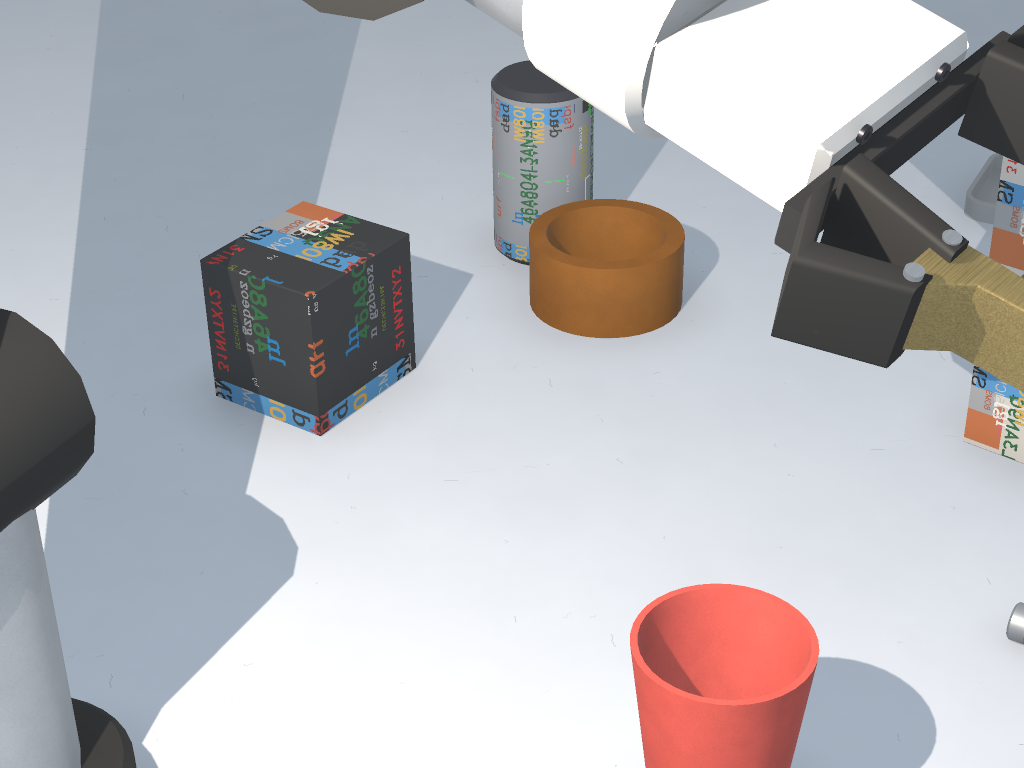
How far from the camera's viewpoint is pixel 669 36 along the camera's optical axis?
44.2cm

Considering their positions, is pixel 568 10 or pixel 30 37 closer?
pixel 568 10

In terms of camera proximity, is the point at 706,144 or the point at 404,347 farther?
the point at 404,347

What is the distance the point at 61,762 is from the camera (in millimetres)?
723

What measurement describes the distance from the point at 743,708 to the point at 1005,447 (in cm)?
36.6

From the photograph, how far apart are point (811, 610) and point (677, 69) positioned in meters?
0.492

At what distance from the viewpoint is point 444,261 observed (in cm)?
119.7

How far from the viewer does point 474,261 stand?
3.924ft

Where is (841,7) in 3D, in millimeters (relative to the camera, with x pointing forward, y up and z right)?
(452, 95, 83)

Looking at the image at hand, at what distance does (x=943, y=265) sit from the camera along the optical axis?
0.397m

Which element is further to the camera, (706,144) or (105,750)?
(105,750)

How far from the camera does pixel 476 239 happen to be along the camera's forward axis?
1223 millimetres

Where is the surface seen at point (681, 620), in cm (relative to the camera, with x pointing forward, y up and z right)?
(74.4, -9.8, 7.0)

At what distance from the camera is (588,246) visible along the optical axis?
1.169 metres

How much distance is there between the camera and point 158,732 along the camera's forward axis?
811 mm

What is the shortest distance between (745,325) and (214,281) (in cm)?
33.1

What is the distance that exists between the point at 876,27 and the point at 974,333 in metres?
0.091

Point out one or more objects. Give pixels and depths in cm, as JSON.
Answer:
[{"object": "can", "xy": [536, 152], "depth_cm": 114.1}]
